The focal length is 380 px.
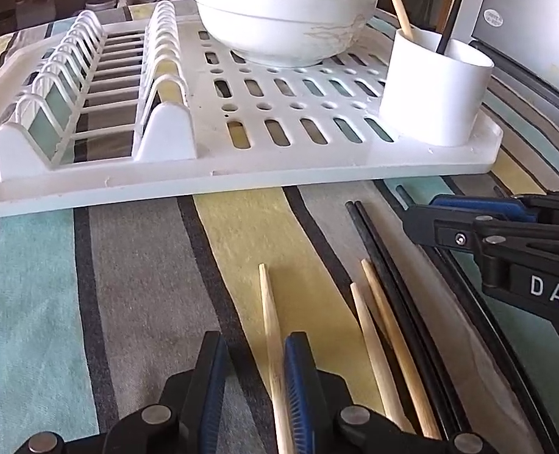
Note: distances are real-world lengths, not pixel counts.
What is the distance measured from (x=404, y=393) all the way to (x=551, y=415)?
3.11 inches

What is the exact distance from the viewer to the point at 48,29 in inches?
14.23

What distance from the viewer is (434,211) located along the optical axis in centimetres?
15.8

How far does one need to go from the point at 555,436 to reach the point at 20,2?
5.379 ft

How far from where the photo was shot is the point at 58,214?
16.1 cm

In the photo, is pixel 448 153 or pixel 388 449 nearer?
pixel 388 449

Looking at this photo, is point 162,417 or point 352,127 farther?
point 352,127

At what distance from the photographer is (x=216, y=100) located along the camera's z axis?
238 mm

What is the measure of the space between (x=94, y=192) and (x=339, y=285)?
11.7 cm

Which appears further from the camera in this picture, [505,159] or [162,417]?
[505,159]

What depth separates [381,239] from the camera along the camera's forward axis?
0.17 metres

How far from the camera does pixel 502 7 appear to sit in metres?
0.75

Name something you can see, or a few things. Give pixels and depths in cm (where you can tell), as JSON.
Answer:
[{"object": "wooden chopstick", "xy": [285, 436]}, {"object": "white drying rack", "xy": [116, 186], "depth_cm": 15.9}, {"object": "striped tablecloth", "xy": [31, 308], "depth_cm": 12.5}]

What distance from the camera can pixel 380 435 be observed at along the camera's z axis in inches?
2.69

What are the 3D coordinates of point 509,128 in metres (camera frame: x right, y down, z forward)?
(0.221, -0.096, 0.303)

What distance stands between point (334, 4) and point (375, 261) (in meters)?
0.18

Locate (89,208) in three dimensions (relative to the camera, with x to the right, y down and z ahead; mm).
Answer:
(-92, -10, 166)

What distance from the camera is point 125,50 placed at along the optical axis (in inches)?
11.57
